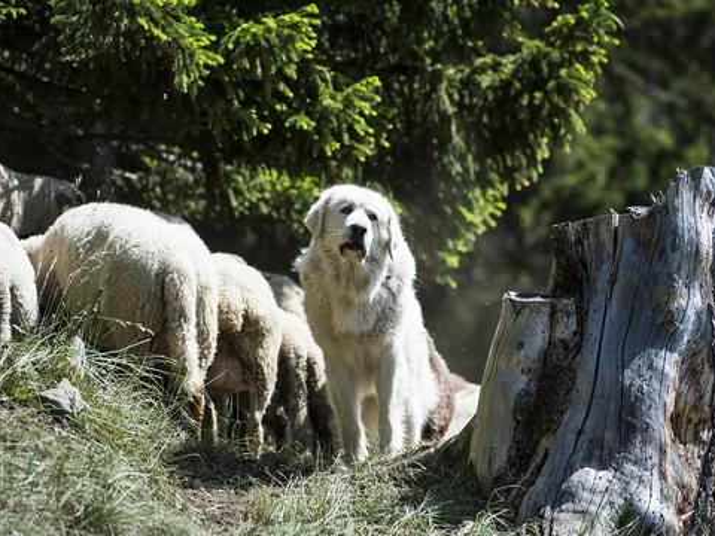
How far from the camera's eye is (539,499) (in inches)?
516

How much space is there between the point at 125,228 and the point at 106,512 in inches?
207

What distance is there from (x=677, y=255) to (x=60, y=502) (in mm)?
3761

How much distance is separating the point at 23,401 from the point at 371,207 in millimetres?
4175

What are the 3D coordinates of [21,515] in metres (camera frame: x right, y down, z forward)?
(-1.49, 1.10, 11.24)

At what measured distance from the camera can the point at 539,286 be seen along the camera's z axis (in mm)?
44754

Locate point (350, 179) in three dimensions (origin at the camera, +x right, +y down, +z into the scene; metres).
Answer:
(-0.06, -0.80, 22.92)

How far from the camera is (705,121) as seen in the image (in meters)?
50.1

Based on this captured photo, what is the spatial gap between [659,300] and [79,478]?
3.34 metres

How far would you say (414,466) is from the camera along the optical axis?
14.5m

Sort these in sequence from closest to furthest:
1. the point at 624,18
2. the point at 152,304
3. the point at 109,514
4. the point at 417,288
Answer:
the point at 109,514 < the point at 152,304 < the point at 417,288 < the point at 624,18

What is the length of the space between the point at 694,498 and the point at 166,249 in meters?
4.69

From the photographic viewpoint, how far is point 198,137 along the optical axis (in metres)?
21.1

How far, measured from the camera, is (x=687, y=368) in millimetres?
13424

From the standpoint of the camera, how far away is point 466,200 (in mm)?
24642

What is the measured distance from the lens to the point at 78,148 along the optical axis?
81.2ft

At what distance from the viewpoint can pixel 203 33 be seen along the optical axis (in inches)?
712

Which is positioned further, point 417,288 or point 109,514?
point 417,288

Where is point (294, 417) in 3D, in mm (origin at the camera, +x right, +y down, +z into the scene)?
(-497, 1175, 19906)

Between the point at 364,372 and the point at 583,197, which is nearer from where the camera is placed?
the point at 364,372

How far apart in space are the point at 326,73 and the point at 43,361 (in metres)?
6.53

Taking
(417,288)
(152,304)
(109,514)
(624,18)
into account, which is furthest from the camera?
(624,18)
